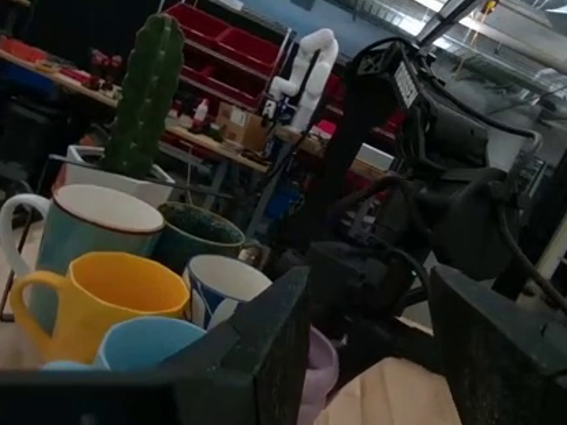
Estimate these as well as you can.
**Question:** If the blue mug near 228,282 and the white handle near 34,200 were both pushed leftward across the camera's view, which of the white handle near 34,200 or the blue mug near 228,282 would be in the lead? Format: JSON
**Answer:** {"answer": "the white handle"}

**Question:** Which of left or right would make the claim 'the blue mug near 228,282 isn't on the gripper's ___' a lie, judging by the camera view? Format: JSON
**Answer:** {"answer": "left"}

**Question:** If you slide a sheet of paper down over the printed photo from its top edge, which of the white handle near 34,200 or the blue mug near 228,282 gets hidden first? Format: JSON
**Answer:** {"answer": "the white handle"}

